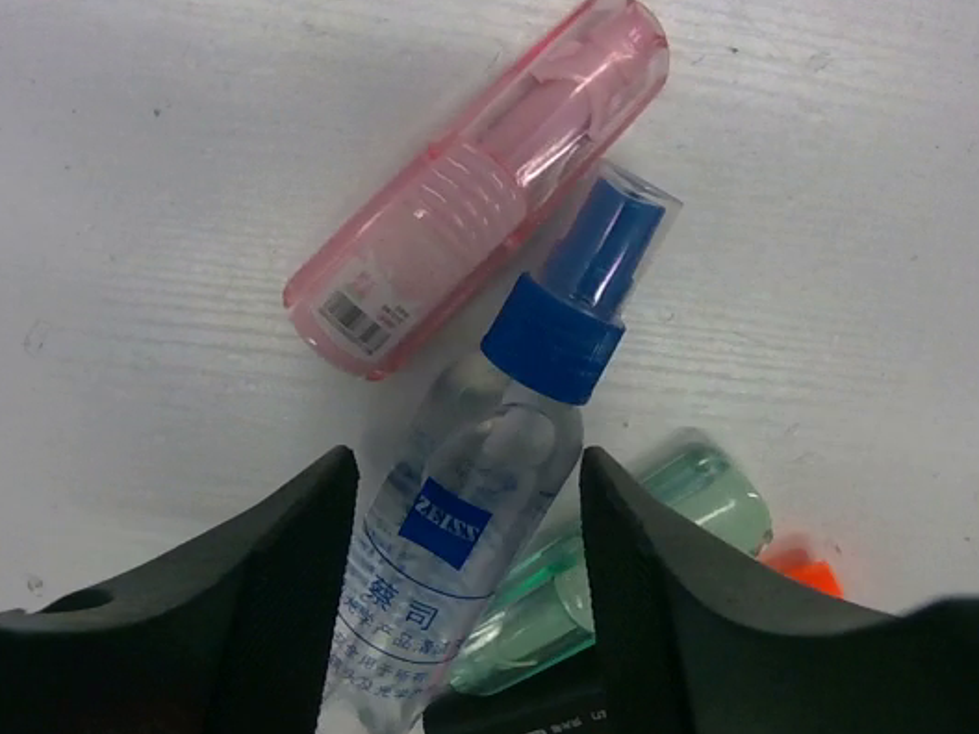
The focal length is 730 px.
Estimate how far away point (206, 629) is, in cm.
7.5
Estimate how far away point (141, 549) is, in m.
0.165
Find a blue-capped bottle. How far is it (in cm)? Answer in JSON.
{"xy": [494, 445], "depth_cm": 12.9}
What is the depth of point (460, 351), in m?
0.151
